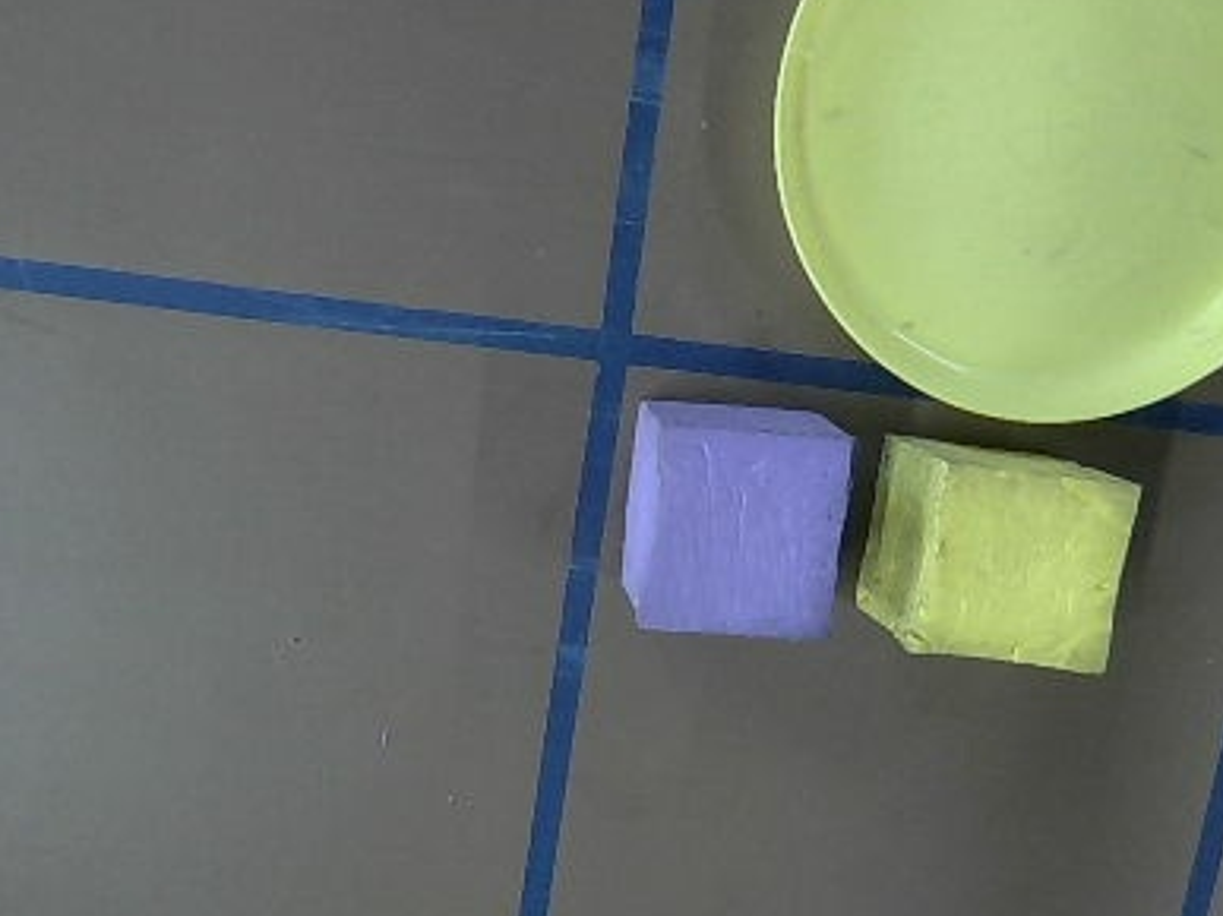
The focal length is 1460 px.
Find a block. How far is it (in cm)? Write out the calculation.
Position in the image: (1000, 548)
Opposite edges: (871, 533), (1116, 582)
Size in pixels = sqrt((1116 - 871)^2 + (582 - 533)^2) = 250 px
Actual size: about 7.5 cm
Depth = focal length * actual size / size in pixels = 1460 * 7.5 / 250 = 43.8 cm
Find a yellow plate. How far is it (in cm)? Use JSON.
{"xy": [1069, 80], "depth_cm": 46.0}
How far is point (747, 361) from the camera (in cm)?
47.9
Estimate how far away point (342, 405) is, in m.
0.48
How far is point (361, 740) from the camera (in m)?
0.50
